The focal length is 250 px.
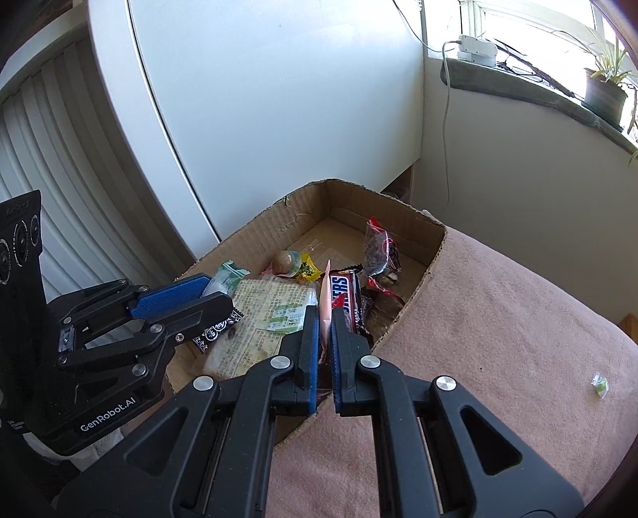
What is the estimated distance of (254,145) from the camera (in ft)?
0.898

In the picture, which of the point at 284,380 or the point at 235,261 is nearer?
the point at 284,380

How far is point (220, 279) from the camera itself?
14.5 centimetres

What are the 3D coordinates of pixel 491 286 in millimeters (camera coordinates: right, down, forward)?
(186, 39, 218)

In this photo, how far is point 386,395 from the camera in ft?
0.203

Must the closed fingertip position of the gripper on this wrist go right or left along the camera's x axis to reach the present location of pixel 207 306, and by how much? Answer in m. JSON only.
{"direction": "left", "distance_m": 0.062}

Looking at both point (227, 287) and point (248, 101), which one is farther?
point (248, 101)

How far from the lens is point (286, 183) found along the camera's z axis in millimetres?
344

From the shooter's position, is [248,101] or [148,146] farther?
[248,101]

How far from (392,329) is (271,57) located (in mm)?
311

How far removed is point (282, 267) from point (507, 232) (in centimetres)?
65.2

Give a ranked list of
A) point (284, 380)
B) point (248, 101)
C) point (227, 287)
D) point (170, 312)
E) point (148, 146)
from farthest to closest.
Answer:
point (248, 101)
point (148, 146)
point (227, 287)
point (170, 312)
point (284, 380)

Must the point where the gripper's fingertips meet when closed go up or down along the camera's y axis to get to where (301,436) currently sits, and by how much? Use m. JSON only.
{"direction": "down", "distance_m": 0.113}

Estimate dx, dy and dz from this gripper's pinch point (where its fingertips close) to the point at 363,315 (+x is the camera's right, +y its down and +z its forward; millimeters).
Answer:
(33, 15, 59)

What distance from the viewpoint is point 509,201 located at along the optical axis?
1.648 ft

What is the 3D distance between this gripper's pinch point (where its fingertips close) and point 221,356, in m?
0.099

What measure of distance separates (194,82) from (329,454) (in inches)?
13.94

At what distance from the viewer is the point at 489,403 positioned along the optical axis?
0.469 ft

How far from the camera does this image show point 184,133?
201 mm

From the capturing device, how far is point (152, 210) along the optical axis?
0.316 metres

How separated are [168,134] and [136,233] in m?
0.206

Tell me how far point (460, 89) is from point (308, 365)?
0.670 metres

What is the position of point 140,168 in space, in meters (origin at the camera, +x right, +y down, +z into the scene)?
(-0.169, -0.078, 0.176)

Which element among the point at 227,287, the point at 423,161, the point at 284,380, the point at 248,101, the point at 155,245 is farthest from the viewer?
the point at 423,161

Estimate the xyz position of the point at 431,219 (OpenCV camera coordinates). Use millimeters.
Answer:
(105, -29, 211)

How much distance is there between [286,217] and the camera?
0.281 m

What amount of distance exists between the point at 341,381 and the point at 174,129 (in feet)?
0.826
